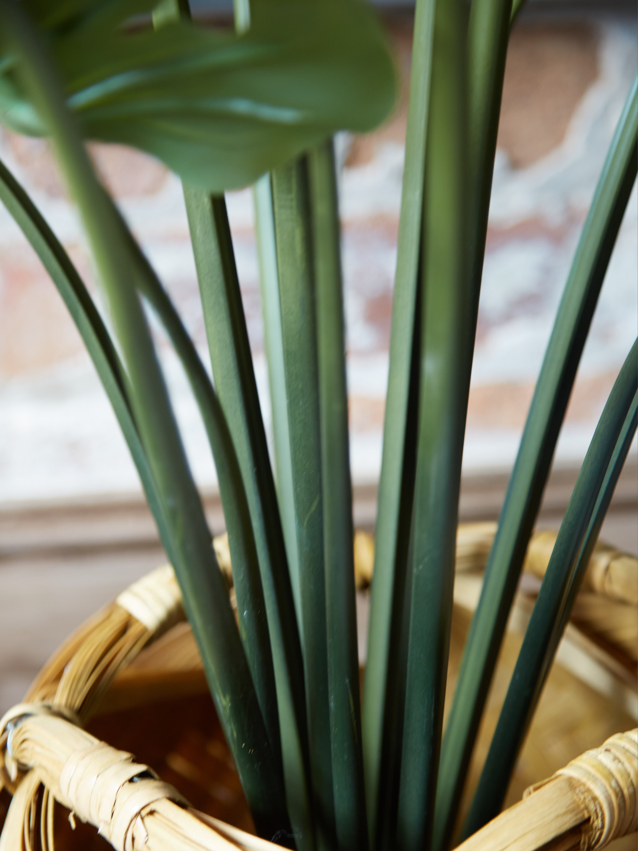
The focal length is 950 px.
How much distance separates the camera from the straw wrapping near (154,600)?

The straw wrapping near (154,600) sits about 16.0 inches away.

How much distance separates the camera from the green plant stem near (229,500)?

The green plant stem near (229,500) sits about 11.6 inches away.

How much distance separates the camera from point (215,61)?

Point (215,61) sits about 9.1 inches away.

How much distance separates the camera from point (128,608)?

Point (128,608) sits about 16.0 inches away.

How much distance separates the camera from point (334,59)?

Point (334,59) sits about 8.9 inches away.

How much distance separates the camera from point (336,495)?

Point (336,495) sits about 11.2 inches away.

